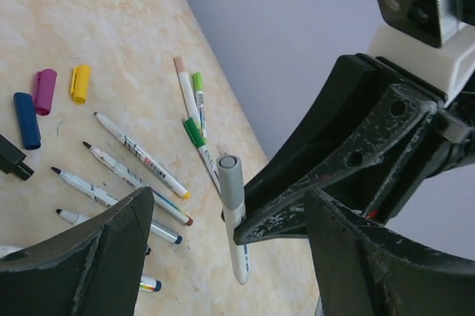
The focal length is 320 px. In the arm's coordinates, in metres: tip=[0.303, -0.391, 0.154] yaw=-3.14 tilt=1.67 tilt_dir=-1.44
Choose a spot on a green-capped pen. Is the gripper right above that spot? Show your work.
Green-capped pen: at (193, 132)
Spot straight below the gripper: (60, 284)
Error right in the image ≈ 0.080 m
Error up in the image ≈ 0.239 m
Image right, in the arm's axes = (cos(yaw), sin(yaw)) = (cos(-3.14), sin(-3.14)) = (-1.000, -0.002)
Image up, in the arm's axes = (-sin(yaw), cos(yaw)) = (0.002, -1.000)
Move = error right × image right + error up × image up = 0.080 × (-1.000, -0.002) + 0.239 × (0.002, -1.000) = (-0.080, -0.239) m
Target = tip + move = (0.303, -0.391) + (-0.080, -0.239) = (0.223, -0.630) m
Distance to move = √((-0.080)² + (-0.239)²) = 0.252 m
Lined up (within 0.02 m)? 0.252 ≥ 0.02, so no
